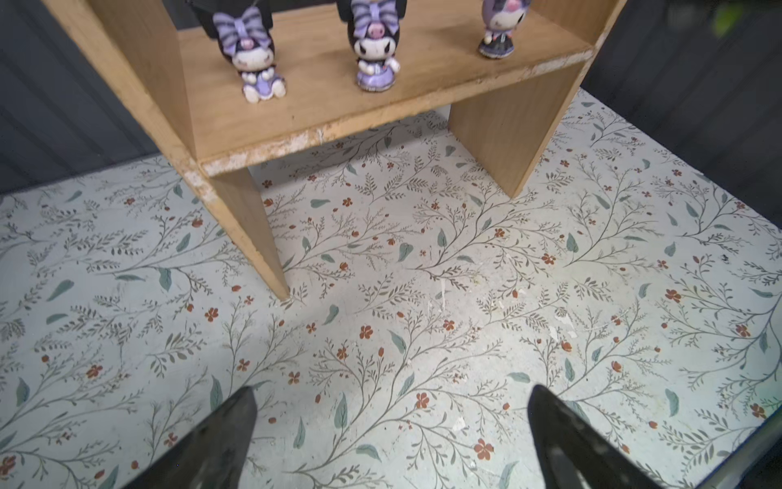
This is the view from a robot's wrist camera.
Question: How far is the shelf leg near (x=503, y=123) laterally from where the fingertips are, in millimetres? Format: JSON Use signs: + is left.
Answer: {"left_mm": -174}

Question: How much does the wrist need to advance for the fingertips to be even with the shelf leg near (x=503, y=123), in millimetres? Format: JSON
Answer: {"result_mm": 382}

